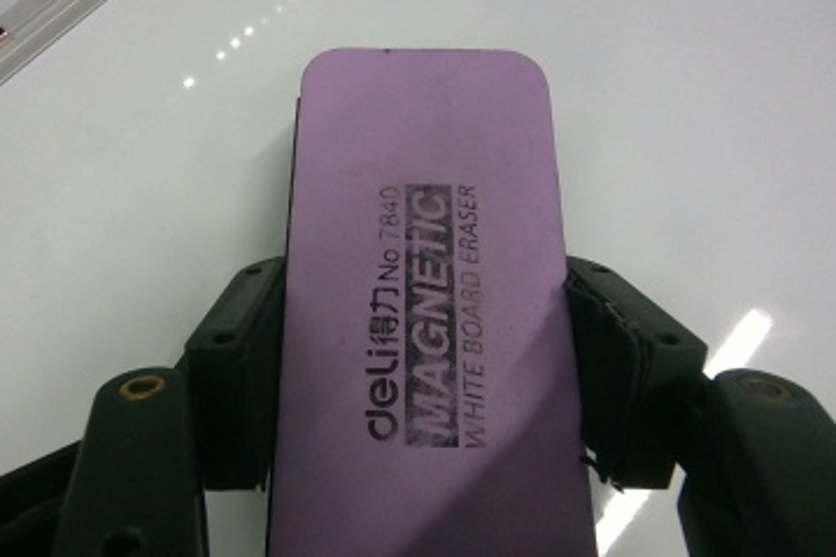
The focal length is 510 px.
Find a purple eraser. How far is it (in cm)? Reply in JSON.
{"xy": [429, 469], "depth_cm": 7.5}
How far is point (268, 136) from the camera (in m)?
0.14
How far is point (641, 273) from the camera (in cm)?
12.0
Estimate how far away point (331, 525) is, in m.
0.07
